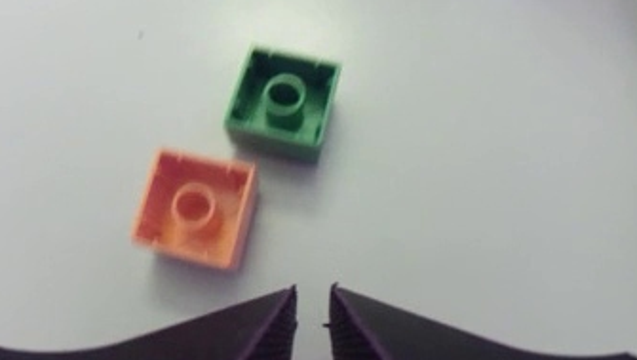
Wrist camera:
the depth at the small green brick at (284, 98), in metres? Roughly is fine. Roughly 0.14 m.
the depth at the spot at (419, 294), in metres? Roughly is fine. Roughly 0.14 m.
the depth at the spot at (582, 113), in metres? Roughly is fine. Roughly 0.17 m.
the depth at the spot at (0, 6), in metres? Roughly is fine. Roughly 0.17 m.
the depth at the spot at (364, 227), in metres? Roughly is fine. Roughly 0.15 m.
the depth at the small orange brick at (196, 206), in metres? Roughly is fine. Roughly 0.13 m.
